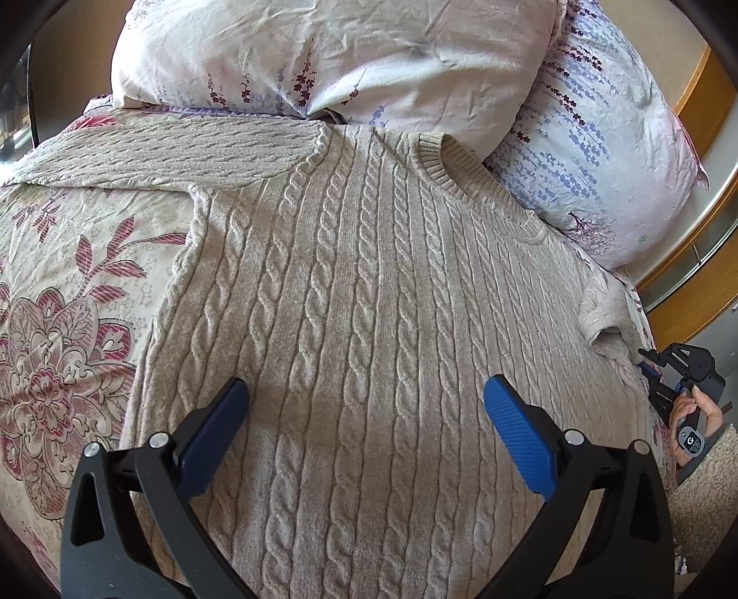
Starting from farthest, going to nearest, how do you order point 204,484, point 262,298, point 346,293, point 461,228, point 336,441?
point 461,228, point 346,293, point 262,298, point 336,441, point 204,484

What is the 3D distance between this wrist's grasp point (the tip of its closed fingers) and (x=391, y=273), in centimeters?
6.8

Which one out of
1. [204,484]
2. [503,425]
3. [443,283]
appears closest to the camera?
[204,484]

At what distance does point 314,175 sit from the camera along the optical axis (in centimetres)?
20.8

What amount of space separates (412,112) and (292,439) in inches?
11.15

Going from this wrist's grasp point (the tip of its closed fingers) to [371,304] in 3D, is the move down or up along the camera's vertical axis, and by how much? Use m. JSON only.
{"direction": "up", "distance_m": 0.033}

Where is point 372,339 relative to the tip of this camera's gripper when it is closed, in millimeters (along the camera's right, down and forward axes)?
(3, -15, 13)

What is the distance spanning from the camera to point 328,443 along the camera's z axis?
0.356 ft

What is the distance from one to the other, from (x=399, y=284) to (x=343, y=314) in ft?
0.147

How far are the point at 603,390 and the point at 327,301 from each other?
0.910ft

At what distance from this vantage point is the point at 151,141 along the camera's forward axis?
0.176m

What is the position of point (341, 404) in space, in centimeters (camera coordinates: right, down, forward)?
(-1.2, 4.7, 12.0)

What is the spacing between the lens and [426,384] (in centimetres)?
13.9

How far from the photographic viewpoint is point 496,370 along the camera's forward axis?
0.164 meters

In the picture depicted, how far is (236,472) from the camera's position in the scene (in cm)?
8.8

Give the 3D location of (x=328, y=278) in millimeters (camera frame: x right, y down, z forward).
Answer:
(-21, -12, 152)

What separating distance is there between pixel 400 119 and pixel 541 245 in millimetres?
227

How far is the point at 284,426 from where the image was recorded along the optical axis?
0.106 m

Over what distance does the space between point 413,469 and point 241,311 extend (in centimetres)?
10.7

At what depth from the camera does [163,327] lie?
0.324 feet

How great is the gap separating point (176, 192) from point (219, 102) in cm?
15.2

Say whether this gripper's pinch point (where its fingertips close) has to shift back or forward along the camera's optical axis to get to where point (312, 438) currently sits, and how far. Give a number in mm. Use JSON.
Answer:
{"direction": "back", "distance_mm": 23}

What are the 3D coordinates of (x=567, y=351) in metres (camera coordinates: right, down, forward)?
(0.181, 0.046, 0.207)

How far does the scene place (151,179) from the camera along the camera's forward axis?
148mm

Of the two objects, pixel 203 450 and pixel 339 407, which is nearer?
pixel 203 450

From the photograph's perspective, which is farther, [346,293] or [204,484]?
[346,293]

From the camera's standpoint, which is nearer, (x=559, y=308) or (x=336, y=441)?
(x=336, y=441)
